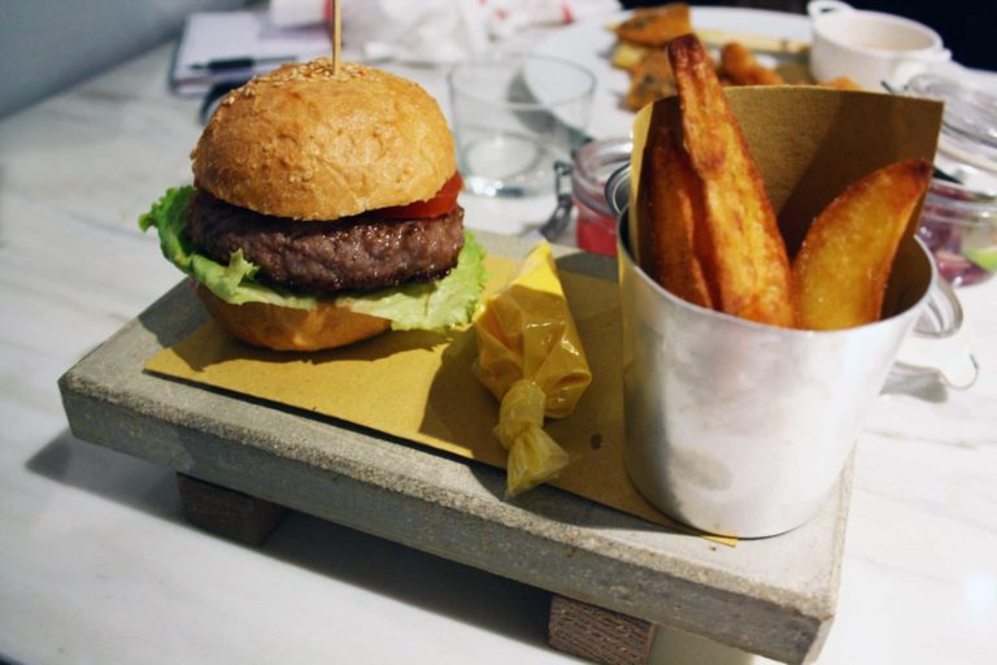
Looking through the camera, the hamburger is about 44 centimetres away.
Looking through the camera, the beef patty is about 45 centimetres away.
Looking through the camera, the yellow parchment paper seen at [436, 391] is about 45 centimetres away.
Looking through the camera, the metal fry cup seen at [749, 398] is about 36 centimetres away.
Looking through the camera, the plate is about 80 centimetres away.
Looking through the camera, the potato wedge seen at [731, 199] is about 35 centimetres away.
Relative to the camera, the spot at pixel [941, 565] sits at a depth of 46 centimetres.
